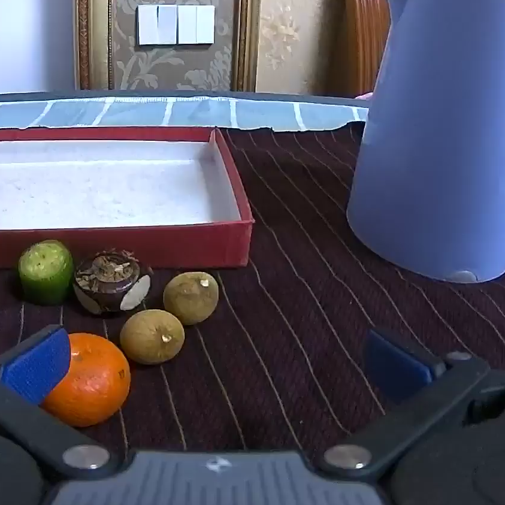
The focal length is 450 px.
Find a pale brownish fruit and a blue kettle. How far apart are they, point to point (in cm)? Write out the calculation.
Pale brownish fruit: pixel (153, 336), depth ≈ 20.4 cm
Blue kettle: pixel (456, 152), depth ≈ 25.3 cm
Offset in the image plane ≈ 20.7 cm
Depth offset = 25.3 - 20.4 = 4.9 cm
Total distance = √(offset in the image plane² + depth offset²) = √(20.7² + 4.9²) = 21.3 cm
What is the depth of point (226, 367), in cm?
21.2
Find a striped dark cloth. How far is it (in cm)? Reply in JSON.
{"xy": [269, 374], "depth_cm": 20.9}
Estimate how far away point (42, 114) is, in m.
0.59
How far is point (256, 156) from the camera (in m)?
0.46
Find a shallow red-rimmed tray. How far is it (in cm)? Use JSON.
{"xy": [160, 193], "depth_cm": 37.4}
